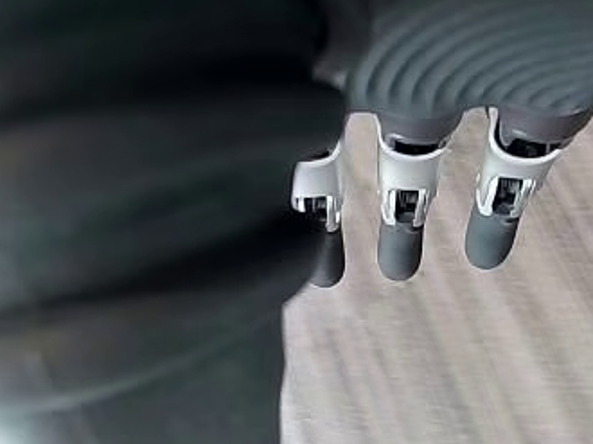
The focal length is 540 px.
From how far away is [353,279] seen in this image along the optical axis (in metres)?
0.728

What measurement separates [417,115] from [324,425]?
2.168ft

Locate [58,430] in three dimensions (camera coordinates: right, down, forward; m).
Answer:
(-0.024, 0.021, 0.054)

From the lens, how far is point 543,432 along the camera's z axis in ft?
1.755

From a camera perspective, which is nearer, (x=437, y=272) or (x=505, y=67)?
(x=505, y=67)

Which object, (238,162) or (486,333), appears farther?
(486,333)

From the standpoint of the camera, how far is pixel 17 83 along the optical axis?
0.047 m

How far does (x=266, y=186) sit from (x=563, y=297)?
0.592 metres

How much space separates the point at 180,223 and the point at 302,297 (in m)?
0.717

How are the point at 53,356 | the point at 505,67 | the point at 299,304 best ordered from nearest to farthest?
the point at 53,356 < the point at 505,67 < the point at 299,304

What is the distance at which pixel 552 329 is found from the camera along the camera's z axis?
563mm

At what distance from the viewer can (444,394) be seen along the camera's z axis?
2.003 feet

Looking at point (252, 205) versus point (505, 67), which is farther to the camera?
point (505, 67)

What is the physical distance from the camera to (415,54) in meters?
0.079

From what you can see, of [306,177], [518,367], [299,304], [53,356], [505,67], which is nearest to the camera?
[53,356]

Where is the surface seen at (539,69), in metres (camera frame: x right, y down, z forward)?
(0.037, -0.023, 0.085)

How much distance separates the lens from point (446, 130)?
0.140 meters

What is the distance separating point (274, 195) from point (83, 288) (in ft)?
0.073

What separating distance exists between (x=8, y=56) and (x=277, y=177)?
0.027 metres

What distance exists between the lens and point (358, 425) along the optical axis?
662 millimetres

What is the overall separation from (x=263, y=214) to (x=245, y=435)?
2.6 centimetres

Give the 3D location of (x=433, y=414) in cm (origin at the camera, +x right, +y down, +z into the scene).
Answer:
(16.4, 22.9, 61.1)

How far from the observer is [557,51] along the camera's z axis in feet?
0.267
